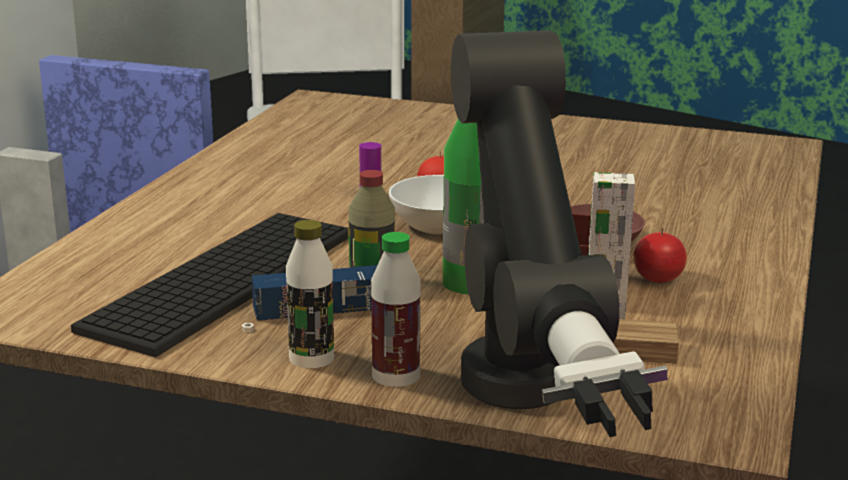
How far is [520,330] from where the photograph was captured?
1.218m

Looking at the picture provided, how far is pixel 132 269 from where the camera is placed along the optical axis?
1.699 metres

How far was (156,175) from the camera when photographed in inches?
131.46

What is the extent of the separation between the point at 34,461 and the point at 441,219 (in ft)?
4.204

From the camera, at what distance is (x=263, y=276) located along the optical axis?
1572mm

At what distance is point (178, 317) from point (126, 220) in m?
0.393

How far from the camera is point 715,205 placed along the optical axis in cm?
194.4

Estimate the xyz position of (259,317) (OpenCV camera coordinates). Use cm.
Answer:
(-20.3, 9.6, 155.3)

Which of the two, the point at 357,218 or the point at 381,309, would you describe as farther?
the point at 357,218

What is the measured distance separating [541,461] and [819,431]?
0.632 m

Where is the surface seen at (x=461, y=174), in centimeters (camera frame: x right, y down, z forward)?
(4.7, -8.2, 157.3)

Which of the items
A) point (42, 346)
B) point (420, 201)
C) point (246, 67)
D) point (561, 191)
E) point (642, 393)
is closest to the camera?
point (642, 393)

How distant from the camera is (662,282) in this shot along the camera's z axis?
1.660m

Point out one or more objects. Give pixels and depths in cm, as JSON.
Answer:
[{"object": "bottle", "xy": [395, 314], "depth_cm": 136.8}]

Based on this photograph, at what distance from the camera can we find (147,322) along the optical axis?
1509mm

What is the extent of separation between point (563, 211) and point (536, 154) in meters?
0.066

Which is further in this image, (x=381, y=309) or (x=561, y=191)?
(x=381, y=309)

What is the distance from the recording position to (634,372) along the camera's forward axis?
3.624ft
